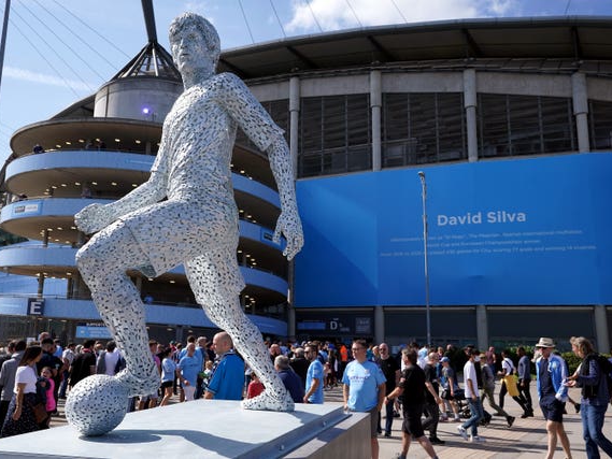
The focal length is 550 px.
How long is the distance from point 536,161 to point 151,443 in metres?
28.1

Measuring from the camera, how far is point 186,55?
4.27 m

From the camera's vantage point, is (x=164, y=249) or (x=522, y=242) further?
(x=522, y=242)

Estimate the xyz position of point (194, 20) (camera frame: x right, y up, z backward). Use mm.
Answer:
(-858, 1599, -4223)

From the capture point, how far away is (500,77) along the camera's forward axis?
31633 millimetres

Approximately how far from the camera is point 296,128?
112ft

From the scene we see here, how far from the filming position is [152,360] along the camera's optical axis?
11.3 feet

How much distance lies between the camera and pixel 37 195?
1222 inches

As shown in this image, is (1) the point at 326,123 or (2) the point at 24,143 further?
(1) the point at 326,123

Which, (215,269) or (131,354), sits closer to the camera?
(131,354)

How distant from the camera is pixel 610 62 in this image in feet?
114

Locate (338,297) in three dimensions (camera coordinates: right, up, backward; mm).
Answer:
(1790, -3768, -30789)

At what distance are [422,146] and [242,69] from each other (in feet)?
44.1

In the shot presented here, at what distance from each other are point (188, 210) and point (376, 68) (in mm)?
31623

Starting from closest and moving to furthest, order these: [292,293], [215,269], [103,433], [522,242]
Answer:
[103,433] → [215,269] → [522,242] → [292,293]

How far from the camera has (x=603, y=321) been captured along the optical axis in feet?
87.7

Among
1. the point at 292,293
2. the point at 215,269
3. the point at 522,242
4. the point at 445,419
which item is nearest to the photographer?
the point at 215,269

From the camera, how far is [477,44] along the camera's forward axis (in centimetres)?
3357

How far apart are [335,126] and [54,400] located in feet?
96.0

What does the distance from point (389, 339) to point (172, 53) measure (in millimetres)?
27847

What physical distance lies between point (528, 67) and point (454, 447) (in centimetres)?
3202

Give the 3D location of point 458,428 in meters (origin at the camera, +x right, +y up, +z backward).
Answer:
(2.64, -3.45, -9.63)

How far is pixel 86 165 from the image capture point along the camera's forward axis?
25626mm
